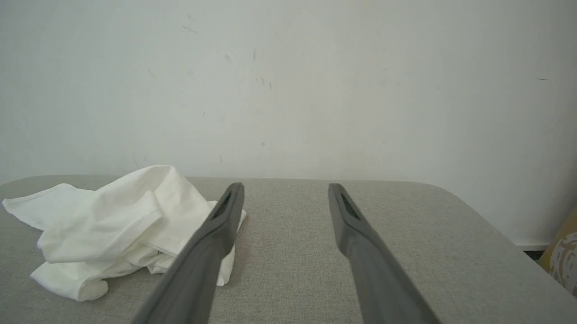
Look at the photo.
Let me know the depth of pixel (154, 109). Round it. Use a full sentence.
Pixel (154, 109) has a depth from the camera of 58 cm.
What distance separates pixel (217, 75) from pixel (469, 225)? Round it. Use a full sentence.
The distance from pixel (217, 75) to pixel (469, 225) is 58 cm.
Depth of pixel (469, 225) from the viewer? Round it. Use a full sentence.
In camera coordinates, pixel (469, 225) has a depth of 35 cm.
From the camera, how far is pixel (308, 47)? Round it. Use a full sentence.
The range from the camera to pixel (308, 47) is 49 cm.
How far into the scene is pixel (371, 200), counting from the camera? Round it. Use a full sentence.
The camera sees pixel (371, 200) at a depth of 40 cm.
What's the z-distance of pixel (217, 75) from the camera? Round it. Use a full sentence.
In this image, the depth of pixel (217, 75) is roughly 53 cm.
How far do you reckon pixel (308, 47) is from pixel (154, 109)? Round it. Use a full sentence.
The vector from pixel (308, 47) to pixel (154, 109) has a length of 42 cm.
